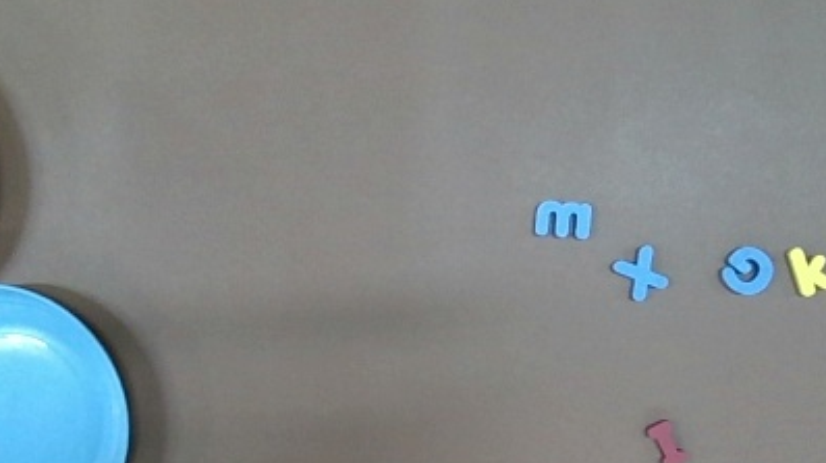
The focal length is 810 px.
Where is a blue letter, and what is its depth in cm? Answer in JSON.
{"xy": [567, 219], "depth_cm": 54.4}
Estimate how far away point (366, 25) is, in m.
0.54
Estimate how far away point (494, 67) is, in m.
0.54
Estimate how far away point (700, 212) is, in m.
0.54
